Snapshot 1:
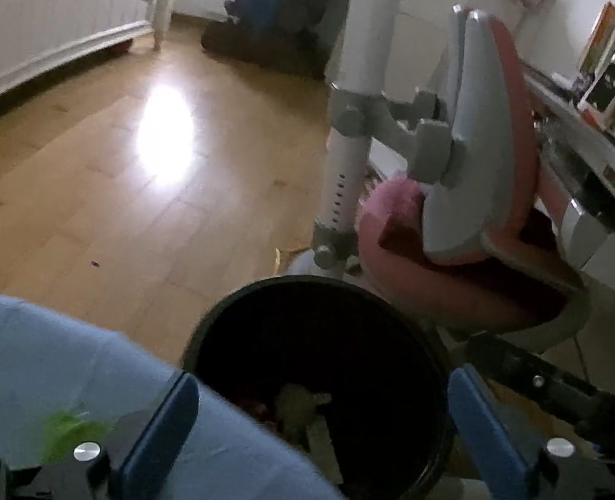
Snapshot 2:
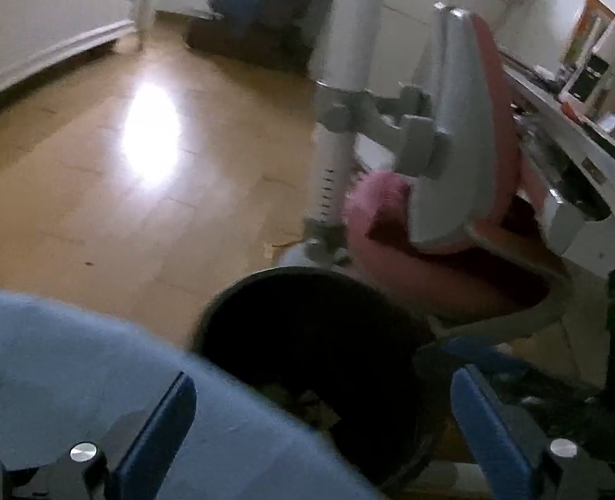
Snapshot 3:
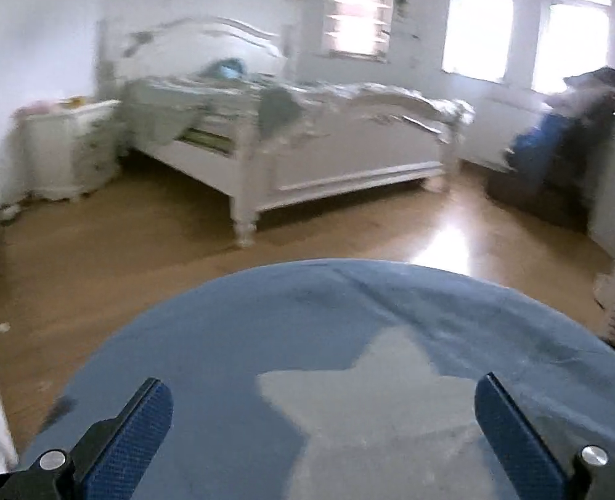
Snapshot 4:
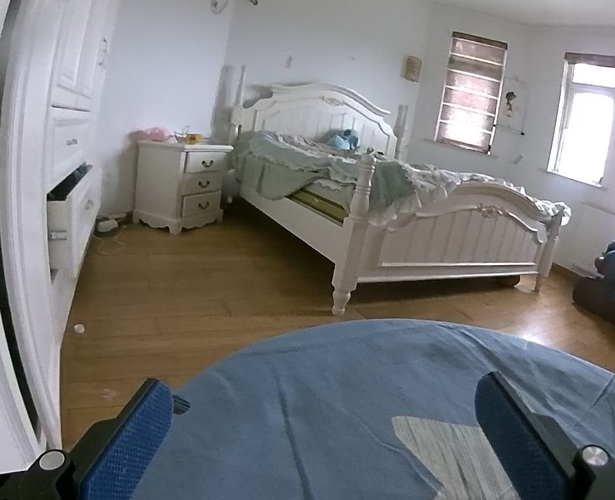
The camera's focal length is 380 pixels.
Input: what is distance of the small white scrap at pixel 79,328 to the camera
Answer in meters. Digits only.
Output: 1.238
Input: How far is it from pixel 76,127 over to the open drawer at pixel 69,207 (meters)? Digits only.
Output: 0.480
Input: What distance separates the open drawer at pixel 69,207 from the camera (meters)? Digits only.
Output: 0.848
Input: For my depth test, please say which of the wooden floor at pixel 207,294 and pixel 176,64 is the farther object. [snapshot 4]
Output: pixel 176,64
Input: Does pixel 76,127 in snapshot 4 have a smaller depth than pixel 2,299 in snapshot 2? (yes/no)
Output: No.
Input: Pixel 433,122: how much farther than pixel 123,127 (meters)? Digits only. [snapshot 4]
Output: 1.711
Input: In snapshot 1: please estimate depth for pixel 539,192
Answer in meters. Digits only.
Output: 0.419
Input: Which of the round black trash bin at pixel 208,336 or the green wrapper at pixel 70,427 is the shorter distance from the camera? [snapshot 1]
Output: green wrapper
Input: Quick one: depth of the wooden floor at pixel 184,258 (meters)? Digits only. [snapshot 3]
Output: 1.579
